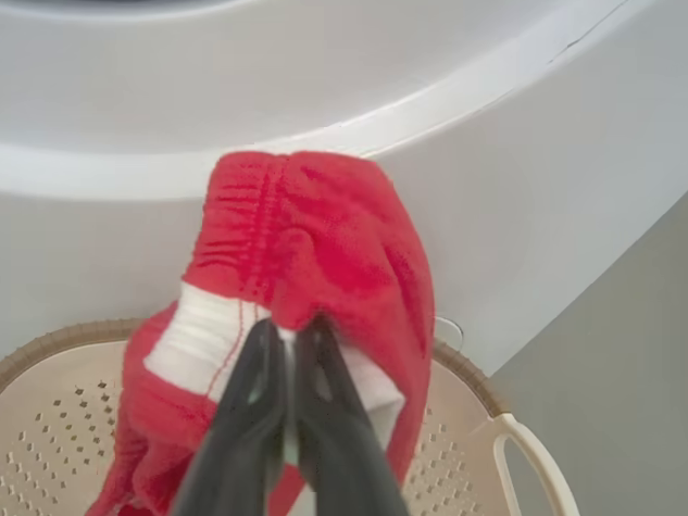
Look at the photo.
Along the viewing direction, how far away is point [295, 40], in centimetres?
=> 19.3 cm or so.
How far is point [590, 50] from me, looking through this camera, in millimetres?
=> About 195 mm from the camera.
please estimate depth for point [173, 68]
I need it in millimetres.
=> Maybe 194 mm.
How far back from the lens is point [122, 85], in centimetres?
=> Roughly 19.5 cm from the viewpoint.
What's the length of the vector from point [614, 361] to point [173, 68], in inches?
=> It's about 19.4 in.
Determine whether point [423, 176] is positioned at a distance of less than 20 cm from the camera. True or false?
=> false
